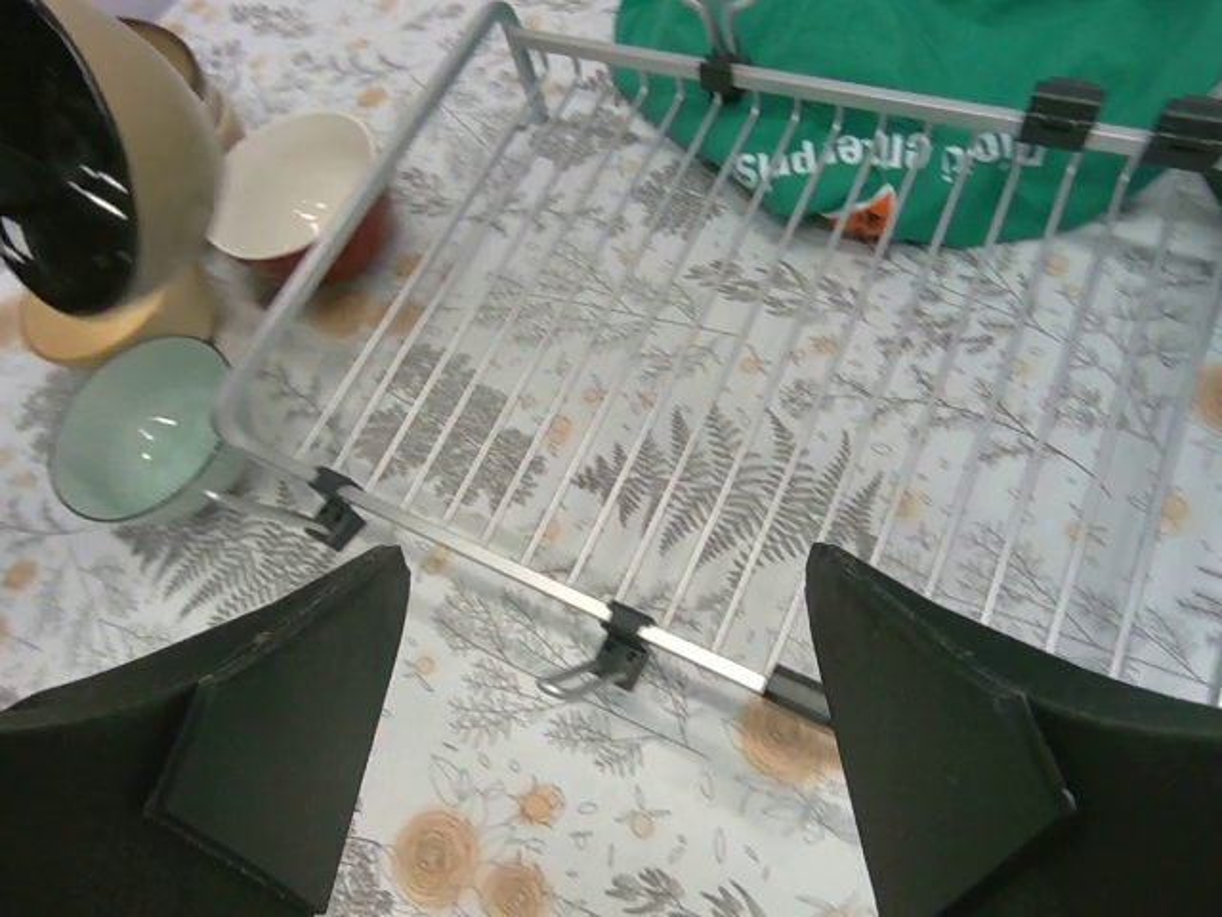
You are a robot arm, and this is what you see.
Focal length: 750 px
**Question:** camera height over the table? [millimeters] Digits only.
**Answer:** 361

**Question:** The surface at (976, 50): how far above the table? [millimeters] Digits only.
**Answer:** 39

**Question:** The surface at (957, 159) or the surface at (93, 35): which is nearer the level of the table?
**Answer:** surface at (957, 159)

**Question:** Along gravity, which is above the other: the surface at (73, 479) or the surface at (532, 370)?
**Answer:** surface at (73, 479)

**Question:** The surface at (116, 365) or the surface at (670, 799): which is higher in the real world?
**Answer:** surface at (116, 365)

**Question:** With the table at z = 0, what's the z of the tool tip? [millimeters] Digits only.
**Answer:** 220

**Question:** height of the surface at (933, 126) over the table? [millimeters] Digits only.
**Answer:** 54

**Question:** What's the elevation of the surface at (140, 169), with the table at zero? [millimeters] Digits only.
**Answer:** 213

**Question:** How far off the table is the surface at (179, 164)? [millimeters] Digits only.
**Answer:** 203

